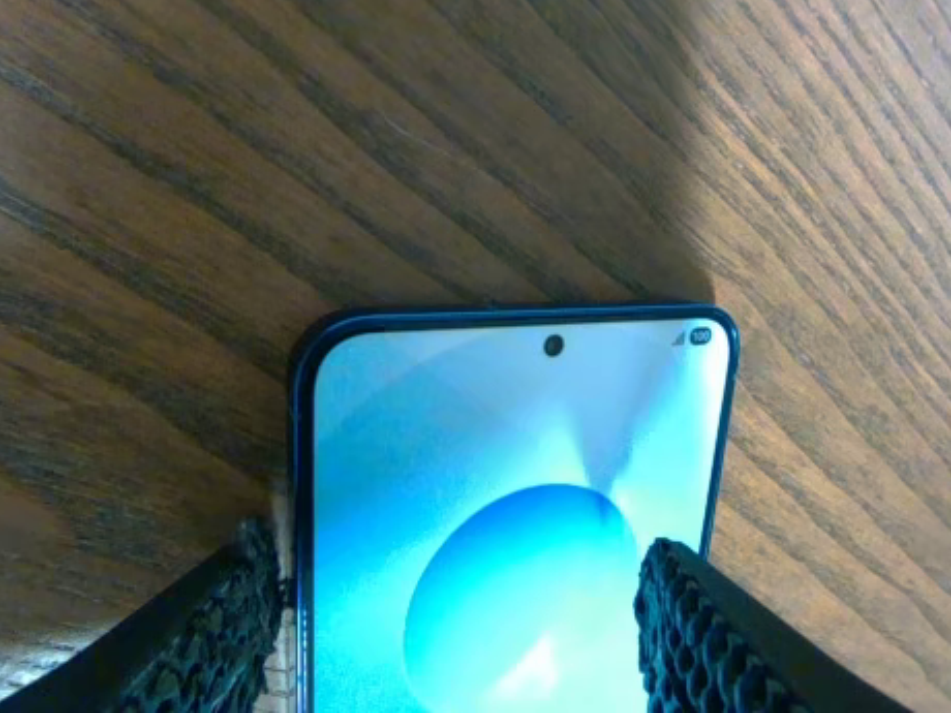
Input: Tell me the end-effector-frame translation to the phone seen at (511, 445).
Output: right: 0.9 centimetres, then up: 1.3 centimetres, then forward: 1.4 centimetres
